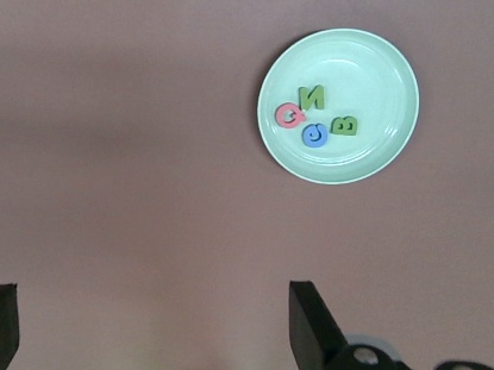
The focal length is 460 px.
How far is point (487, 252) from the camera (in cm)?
62.8
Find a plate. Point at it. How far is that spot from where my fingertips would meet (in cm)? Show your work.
Where the fingertips would meet: at (153, 290), depth ≈ 16.4 cm
Plate: at (338, 102), depth ≈ 58.9 cm
Forward = object depth - fingertip depth = 58.9 - 16.4 = 42.5 cm
Right of the fingertips ≈ 20.9 cm
Down from the fingertips ≈ -8.6 cm
Straight-line distance = √(forward² + right² + down²) = √(42.5² + 20.9² + (-8.6)²) = 48.1 cm
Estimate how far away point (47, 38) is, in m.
0.589
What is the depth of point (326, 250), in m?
0.640
